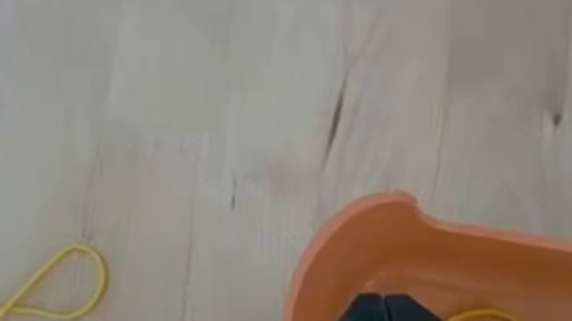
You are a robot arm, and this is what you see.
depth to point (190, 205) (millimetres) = 264
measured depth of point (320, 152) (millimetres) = 263
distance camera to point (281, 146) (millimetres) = 266
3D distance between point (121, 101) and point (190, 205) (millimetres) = 55
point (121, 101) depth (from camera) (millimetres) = 277
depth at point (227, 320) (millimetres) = 252
